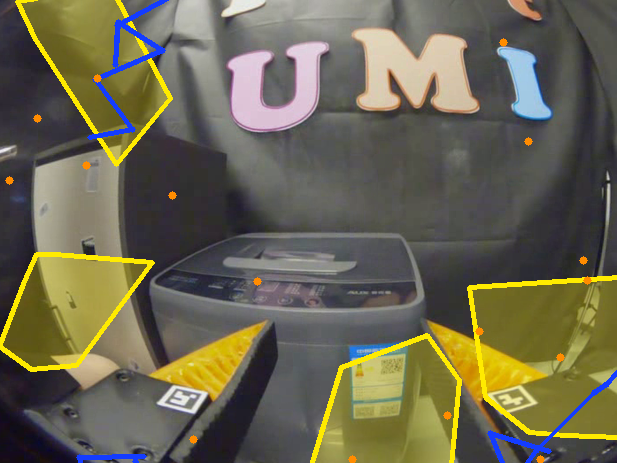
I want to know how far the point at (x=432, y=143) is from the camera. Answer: Approx. 647 millimeters.
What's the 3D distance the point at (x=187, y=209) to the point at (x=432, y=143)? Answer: Approx. 586 millimeters.
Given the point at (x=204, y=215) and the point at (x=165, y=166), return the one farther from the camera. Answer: The point at (x=204, y=215).
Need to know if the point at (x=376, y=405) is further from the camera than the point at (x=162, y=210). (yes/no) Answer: No.
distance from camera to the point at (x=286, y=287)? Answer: Approx. 347 millimeters.
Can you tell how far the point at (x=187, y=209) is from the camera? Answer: Approx. 483 millimeters.
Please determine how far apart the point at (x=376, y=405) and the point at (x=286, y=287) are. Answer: Approx. 207 millimeters.
